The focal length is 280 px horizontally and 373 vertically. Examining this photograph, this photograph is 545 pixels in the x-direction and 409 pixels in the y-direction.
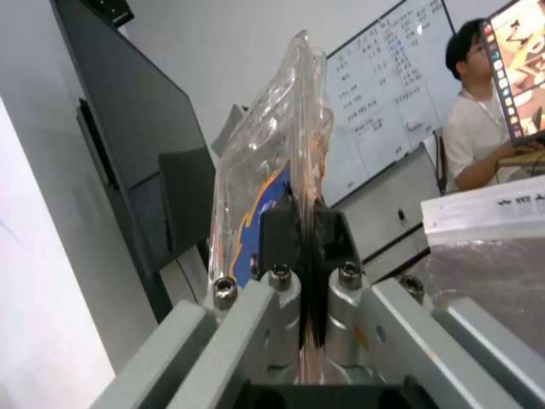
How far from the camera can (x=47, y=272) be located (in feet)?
2.159

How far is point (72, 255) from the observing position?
676 mm

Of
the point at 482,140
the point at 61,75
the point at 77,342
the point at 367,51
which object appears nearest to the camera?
the point at 77,342

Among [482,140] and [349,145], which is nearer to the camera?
[482,140]

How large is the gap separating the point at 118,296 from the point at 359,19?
2890 millimetres

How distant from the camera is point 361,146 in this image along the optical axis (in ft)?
9.042

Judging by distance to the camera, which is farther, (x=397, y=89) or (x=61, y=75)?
(x=397, y=89)

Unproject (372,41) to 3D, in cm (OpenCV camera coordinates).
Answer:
(97.3, -117.4, 265.9)

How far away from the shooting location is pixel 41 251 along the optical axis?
660mm

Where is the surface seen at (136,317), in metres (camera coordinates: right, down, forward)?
(-0.395, 0.251, 0.802)

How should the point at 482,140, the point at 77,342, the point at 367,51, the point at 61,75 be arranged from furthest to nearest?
the point at 367,51
the point at 482,140
the point at 61,75
the point at 77,342

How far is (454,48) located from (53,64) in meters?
2.009

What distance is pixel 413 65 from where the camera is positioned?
2697mm

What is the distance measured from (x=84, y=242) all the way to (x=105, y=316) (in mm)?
156

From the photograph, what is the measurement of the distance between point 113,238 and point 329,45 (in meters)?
2.578

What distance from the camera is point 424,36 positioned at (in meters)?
2.663

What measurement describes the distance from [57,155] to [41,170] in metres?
0.070

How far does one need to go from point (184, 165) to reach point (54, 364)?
23.77 inches

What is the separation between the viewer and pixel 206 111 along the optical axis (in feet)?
9.408

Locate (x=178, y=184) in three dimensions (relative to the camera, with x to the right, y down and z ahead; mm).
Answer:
(-324, -47, 960)

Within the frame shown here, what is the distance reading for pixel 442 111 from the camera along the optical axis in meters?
2.778

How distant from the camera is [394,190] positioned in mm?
3073
